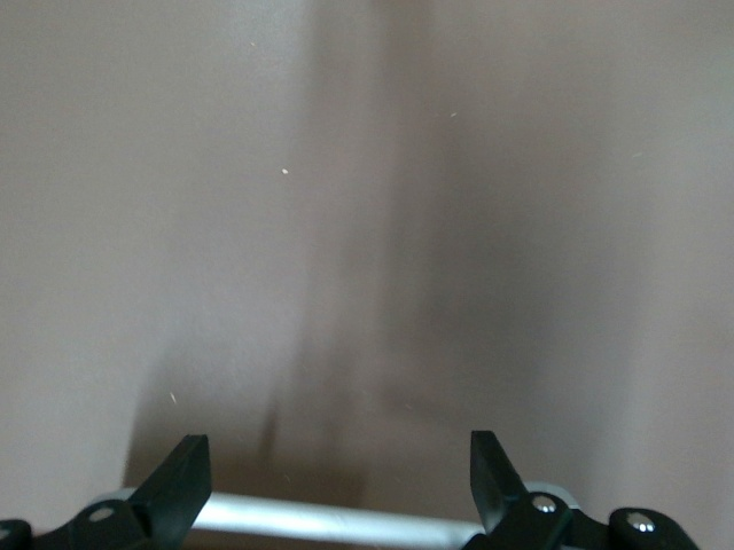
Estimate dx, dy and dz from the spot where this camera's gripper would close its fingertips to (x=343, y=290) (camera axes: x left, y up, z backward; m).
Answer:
(0.011, 0.054, -0.184)

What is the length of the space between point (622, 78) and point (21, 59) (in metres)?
0.488

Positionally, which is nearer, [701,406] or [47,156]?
[47,156]

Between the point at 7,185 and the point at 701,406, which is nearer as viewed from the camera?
the point at 7,185

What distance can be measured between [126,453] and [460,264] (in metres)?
0.289

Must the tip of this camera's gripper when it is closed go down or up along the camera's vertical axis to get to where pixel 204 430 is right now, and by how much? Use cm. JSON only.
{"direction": "down", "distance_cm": 4.9}

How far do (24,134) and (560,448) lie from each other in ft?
1.571

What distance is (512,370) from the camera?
14.29 inches

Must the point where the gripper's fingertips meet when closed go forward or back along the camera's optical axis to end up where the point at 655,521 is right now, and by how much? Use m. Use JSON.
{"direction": "back", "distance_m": 0.069}

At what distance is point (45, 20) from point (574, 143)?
430 mm

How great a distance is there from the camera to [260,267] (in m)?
0.341

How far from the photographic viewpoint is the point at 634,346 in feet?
1.242

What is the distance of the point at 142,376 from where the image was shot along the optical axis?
324 mm

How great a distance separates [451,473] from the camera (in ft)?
1.149

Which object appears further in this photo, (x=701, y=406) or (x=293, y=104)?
(x=701, y=406)

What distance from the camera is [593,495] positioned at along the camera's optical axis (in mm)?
363

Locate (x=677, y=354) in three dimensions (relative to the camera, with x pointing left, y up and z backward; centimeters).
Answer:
(-26.7, -6.5, -38.3)

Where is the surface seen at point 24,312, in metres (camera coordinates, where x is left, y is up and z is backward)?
(0.248, -0.023, -0.315)

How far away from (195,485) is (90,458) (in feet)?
0.782

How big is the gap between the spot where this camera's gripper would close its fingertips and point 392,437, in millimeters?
194

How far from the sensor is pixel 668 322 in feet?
1.261

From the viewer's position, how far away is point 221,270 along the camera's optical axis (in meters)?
0.336

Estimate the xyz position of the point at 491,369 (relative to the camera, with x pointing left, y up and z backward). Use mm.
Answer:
(-98, -73, -361)

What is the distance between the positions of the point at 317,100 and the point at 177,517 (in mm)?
313

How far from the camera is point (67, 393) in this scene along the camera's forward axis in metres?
0.316
